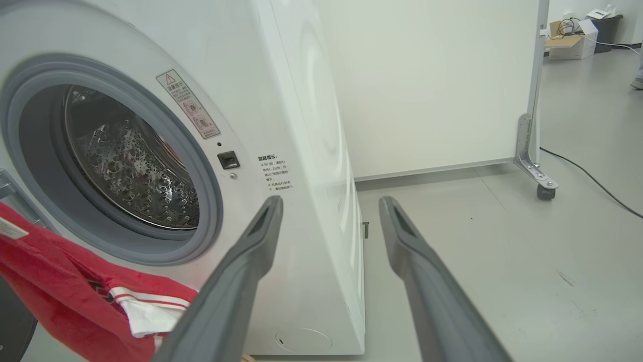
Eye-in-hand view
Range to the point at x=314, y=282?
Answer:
36.3 cm.
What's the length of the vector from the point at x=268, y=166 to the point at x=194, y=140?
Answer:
9.5 cm.
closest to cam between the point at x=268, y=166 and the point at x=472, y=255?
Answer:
The point at x=268, y=166.
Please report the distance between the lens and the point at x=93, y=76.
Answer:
24.9 cm.
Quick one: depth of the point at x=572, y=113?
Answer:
115.3 cm.
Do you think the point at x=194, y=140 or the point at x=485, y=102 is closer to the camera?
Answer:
The point at x=194, y=140.
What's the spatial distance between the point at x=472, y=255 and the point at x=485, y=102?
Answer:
46.1 cm.
